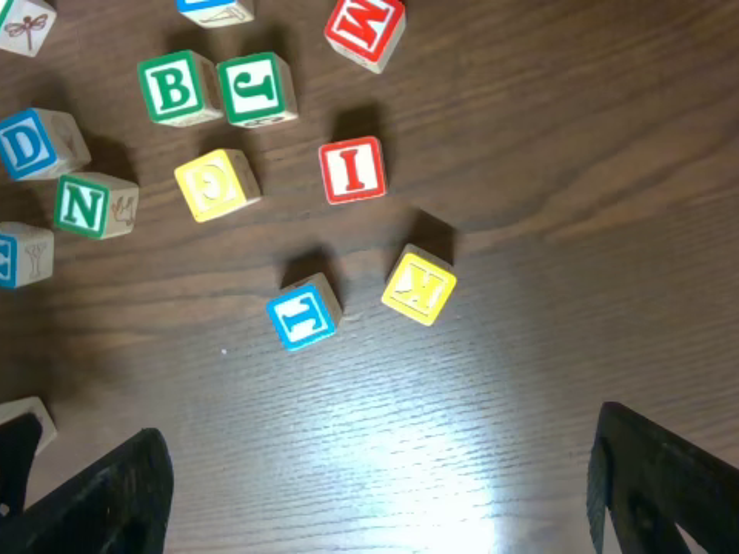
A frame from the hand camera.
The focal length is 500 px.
Input: If objects in the photo were listed from top to bottom, which of the blue block at x=300, y=316 or the yellow block at x=219, y=185 would come later?
Output: the blue block
Input: Where would you grab the cube at x=256, y=76, its right or left side, to pull it in toward the middle of the image?
Output: right
